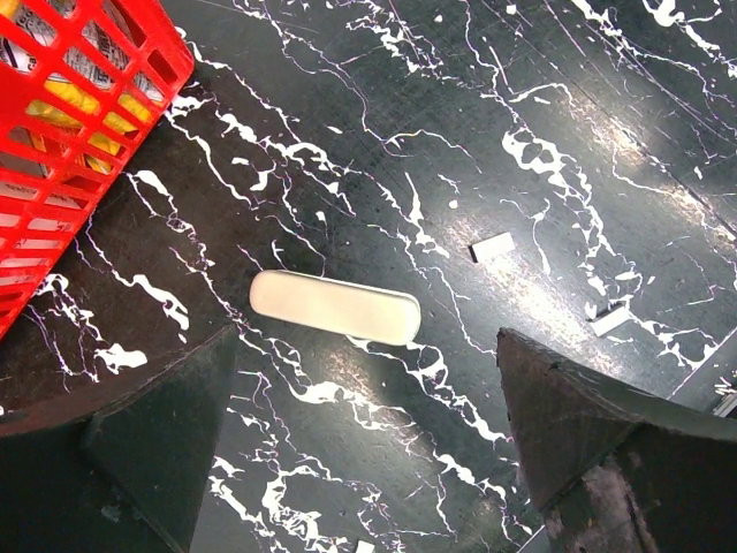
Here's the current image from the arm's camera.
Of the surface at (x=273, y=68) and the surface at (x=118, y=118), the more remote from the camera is the surface at (x=273, y=68).
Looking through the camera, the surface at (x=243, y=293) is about 31.2 centimeters away.
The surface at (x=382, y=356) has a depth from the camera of 30.9 centimeters.
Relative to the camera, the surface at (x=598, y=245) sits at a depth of 30.1 centimeters.
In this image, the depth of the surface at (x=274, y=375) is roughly 31.3 centimeters.
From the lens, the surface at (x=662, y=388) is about 30.1 centimeters away.
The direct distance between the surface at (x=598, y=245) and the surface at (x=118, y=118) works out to 31.5 centimeters.
